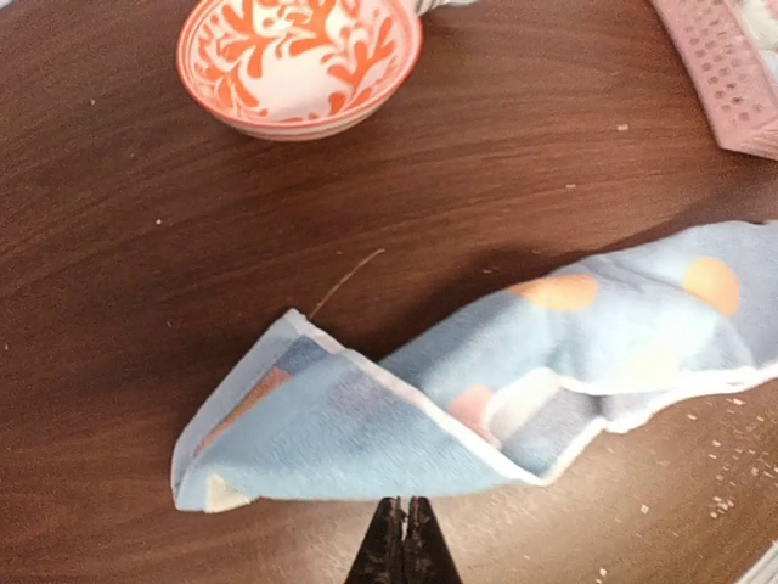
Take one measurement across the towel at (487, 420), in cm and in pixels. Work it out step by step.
Actual size ≈ 8.5 cm
Edges: (464, 307), (501, 485)
Apparent size = √((501 - 464)² + (485 - 307)²) = 182 px
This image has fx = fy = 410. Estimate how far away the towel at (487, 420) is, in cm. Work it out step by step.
Depth = focal length · actual size / apparent size = 410 · 8.5 / 182 = 19.1 cm
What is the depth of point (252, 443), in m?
0.15
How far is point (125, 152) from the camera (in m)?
0.19
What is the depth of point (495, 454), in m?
0.16
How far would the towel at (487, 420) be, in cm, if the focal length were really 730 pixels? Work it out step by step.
Depth = focal length · actual size / apparent size = 730 · 8.5 / 182 = 34.1 cm
